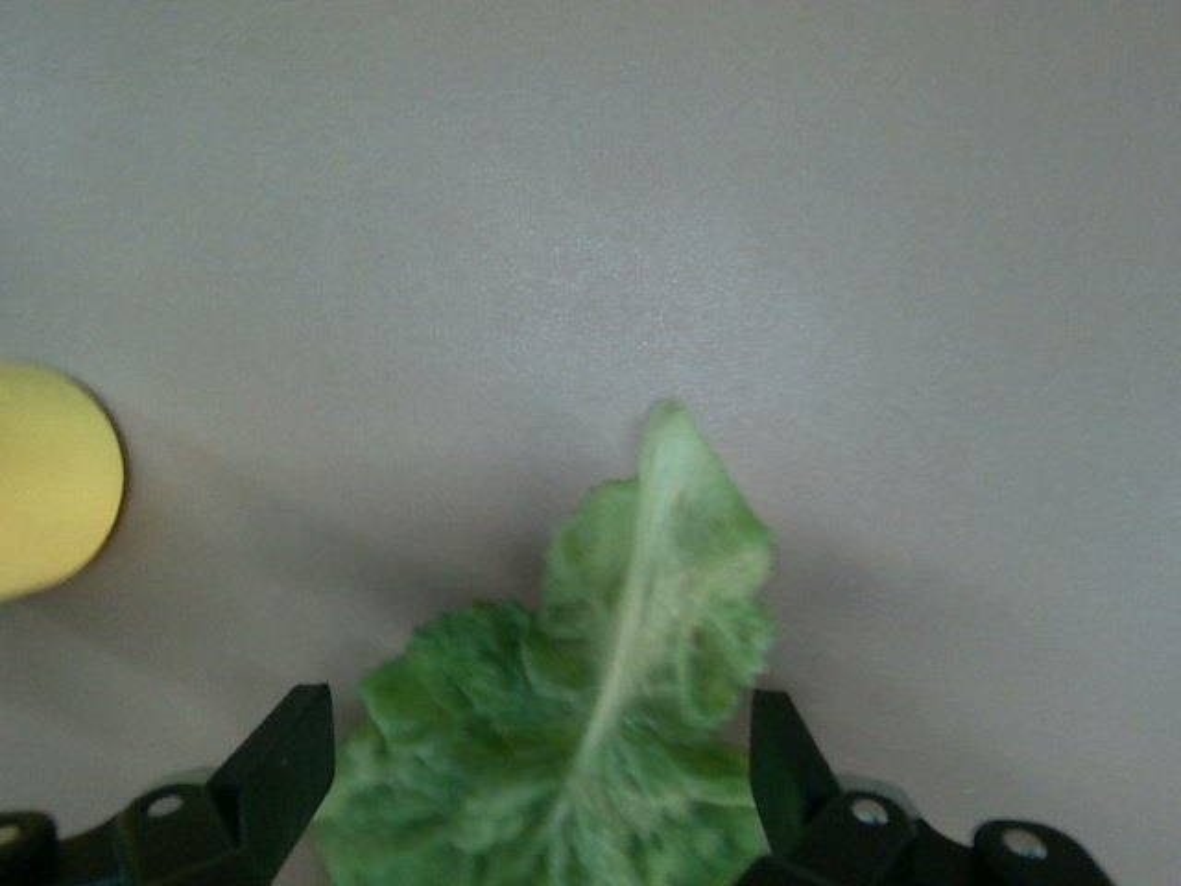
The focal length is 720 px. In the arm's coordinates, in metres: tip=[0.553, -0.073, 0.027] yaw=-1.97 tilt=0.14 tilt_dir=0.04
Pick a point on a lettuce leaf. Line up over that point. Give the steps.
Lettuce leaf: at (539, 746)
Where the gripper would land: (555, 682)
Gap right in the image ≈ -0.004 m
Gap up in the image ≈ -0.016 m
Image right, in the arm's axes = (cos(yaw), sin(yaw)) = (cos(-1.97), sin(-1.97)) = (-0.389, -0.921)
Image up, in the arm's axes = (-sin(yaw), cos(yaw)) = (0.921, -0.389)
Move = gap right × image right + gap up × image up = -0.004 × (-0.389, -0.921) + (-0.016) × (0.921, -0.389) = (-0.013, 0.010) m
New position = tip + move = (0.553, -0.073) + (-0.013, 0.010) = (0.540, -0.063) m
Distance to move = √((-0.013)² + 0.010²) = 0.016 m
Already lined up (within 0.02 m)? 0.016 < 0.02, so yes
